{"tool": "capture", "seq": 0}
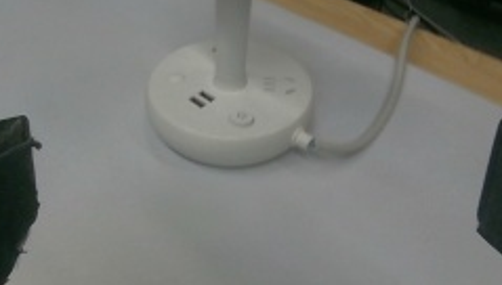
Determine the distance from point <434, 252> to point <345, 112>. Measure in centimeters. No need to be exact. 12
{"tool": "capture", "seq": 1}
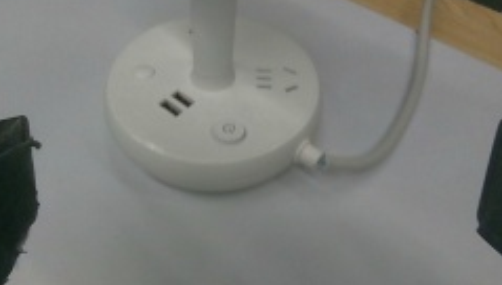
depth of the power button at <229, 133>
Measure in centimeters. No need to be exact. 22
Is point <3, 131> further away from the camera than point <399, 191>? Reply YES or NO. NO
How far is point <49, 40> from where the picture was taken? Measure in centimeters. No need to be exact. 30
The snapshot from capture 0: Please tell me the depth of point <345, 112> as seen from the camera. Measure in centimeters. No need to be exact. 35
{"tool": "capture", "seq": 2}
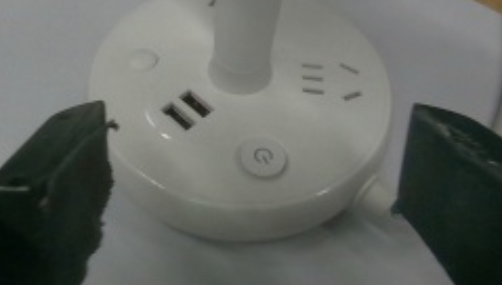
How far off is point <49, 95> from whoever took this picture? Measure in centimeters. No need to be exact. 20
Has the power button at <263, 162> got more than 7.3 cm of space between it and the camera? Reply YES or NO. YES
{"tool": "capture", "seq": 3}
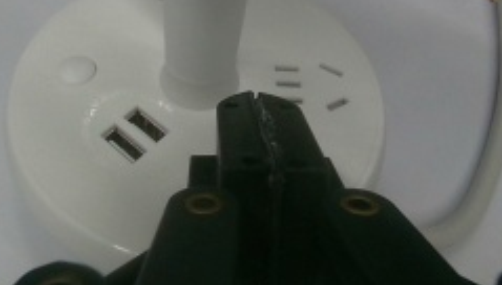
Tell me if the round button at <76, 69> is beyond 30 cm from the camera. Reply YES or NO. NO
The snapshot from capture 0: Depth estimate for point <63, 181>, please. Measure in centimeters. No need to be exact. 29
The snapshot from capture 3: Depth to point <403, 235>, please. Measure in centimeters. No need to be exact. 7
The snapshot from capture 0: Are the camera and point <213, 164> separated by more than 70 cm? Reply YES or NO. NO
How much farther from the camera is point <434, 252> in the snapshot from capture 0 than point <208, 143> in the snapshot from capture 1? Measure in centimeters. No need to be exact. 5
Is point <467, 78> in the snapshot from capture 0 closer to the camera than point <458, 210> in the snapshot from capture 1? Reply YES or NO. NO
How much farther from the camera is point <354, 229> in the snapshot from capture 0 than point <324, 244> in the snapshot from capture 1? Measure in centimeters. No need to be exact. 5
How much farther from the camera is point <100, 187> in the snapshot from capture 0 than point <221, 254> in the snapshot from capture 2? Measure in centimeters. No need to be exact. 12
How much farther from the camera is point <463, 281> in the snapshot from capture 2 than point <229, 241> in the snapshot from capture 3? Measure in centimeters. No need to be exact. 2
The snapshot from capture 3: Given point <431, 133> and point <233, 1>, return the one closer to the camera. point <233, 1>
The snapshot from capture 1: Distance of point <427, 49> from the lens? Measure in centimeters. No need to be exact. 31
